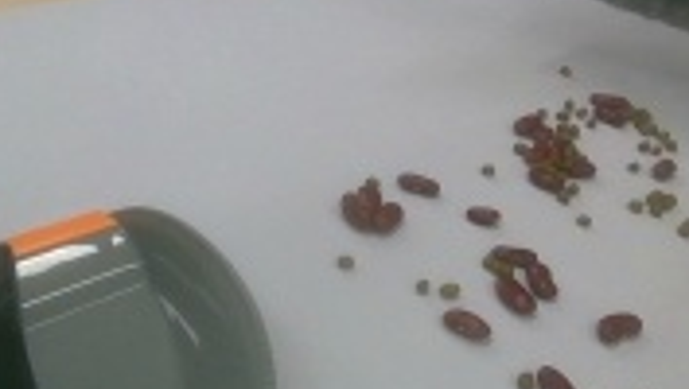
[INFO] the spot at pixel <305, 130> range from camera: 33.5 cm
[INFO] depth gap the spot at pixel <539, 44> vs the spot at pixel <270, 79>: 6.3 cm
[INFO] depth at the spot at pixel <145, 145>: 31.2 cm
[INFO] depth at the spot at pixel <99, 36>: 38.1 cm
[INFO] 3D distance between the spot at pixel <539, 44> and the spot at pixel <99, 36>: 21.4 cm
[INFO] depth order the spot at pixel <173, 103> vs the spot at pixel <325, 305> - farther: the spot at pixel <173, 103>
